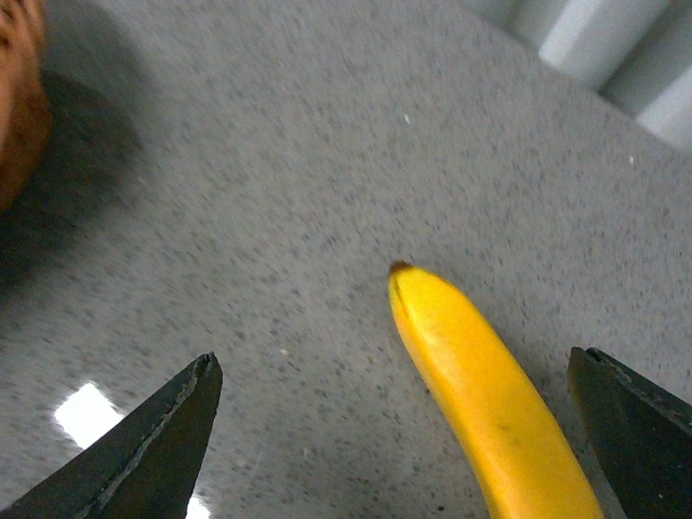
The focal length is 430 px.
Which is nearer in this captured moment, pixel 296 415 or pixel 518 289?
pixel 296 415

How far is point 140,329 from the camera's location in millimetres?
192

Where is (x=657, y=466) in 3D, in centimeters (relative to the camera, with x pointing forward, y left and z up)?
(7.5, -5.5, -3.5)

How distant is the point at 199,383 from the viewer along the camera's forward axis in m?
0.087

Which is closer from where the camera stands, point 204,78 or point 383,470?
point 383,470

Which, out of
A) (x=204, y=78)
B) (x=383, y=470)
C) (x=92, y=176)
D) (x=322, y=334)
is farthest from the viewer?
(x=204, y=78)

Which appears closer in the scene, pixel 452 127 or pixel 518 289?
pixel 518 289

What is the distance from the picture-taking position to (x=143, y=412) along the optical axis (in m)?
0.077

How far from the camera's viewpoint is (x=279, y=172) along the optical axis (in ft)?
0.739

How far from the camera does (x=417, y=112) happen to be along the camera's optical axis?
0.245m

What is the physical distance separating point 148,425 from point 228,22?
0.266m

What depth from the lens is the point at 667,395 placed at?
0.077 metres

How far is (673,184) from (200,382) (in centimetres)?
26.6

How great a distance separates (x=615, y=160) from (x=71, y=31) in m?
0.331

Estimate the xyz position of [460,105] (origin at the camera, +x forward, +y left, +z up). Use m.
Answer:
(0.249, -0.066, 0.093)

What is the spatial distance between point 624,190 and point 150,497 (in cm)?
25.7

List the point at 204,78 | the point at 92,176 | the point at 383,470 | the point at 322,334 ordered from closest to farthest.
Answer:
1. the point at 383,470
2. the point at 322,334
3. the point at 92,176
4. the point at 204,78

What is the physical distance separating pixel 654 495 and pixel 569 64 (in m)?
0.254

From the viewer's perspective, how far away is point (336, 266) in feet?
0.676

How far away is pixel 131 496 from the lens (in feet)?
0.215

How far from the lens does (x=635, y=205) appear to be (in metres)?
0.229

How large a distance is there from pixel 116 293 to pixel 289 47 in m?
0.174

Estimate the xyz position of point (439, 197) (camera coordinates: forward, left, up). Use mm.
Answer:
(223, -48, 35)
